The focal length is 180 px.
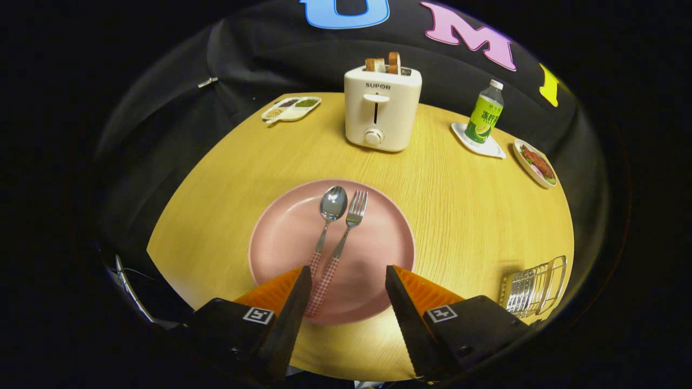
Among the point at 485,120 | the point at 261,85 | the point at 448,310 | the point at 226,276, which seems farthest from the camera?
the point at 261,85

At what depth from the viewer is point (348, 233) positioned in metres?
0.226

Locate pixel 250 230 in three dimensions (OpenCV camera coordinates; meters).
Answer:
(-0.152, 0.050, 0.236)

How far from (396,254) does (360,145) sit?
251 millimetres

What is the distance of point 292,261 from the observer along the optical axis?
203 millimetres

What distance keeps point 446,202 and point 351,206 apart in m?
0.152

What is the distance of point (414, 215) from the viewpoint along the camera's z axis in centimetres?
24.5

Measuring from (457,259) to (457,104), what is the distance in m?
0.657

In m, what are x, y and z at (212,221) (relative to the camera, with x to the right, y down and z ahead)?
(-0.245, 0.041, 0.242)

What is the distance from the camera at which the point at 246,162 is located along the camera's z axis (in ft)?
1.092

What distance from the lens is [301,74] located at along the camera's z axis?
1.789ft

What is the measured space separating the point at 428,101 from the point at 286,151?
1.891ft

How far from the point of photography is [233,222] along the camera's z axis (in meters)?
0.243

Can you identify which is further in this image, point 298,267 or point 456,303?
point 298,267

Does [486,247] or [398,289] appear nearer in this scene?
[398,289]

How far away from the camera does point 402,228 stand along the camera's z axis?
21.0 cm

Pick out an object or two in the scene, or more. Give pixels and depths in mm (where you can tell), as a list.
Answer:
- fork [346, 232]: 225 mm
- white toaster [383, 111]: 246 mm
- green bottle [485, 113]: 257 mm
- wire cutlery holder [535, 286]
- pink plate [281, 237]: 220 mm
- spoon [327, 216]: 236 mm

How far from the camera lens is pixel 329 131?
381 millimetres
